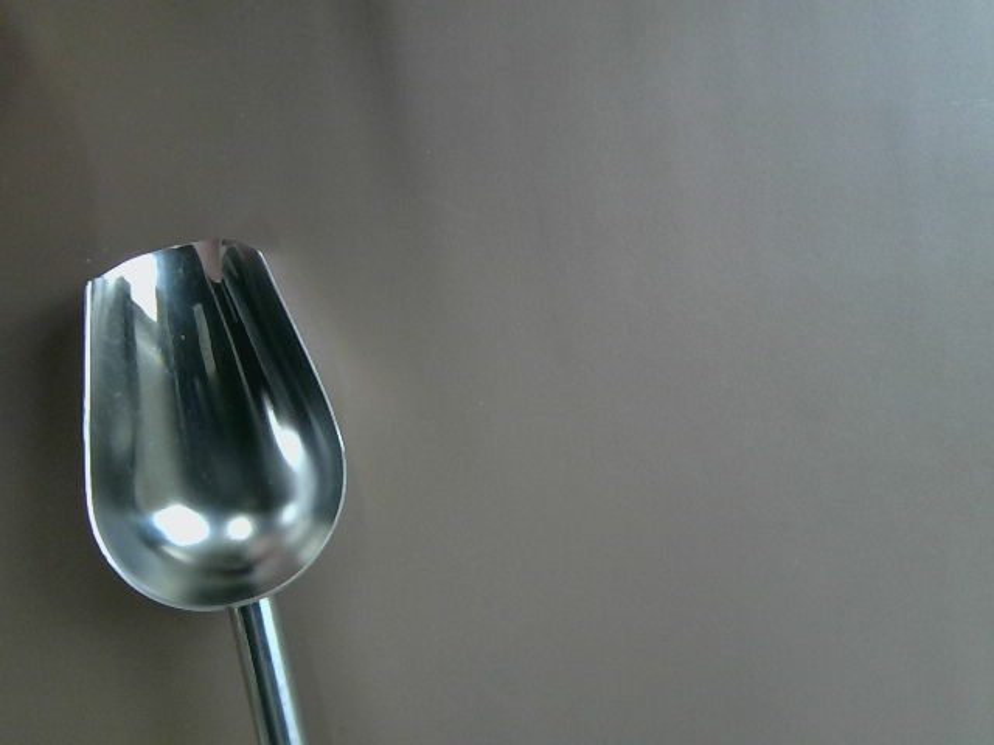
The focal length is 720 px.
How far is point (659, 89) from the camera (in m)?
0.327
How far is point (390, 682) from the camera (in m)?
0.329
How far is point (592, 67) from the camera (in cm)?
32.2
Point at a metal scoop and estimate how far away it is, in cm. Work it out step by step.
Location: (215, 458)
Endpoints: (87, 492), (342, 492)
Size in pixels = 342 - 87 = 255 px
Actual size ≈ 9.6 cm
Depth = focal length · actual size / size in pixels = 720 · 9.6 / 255 = 27.1 cm
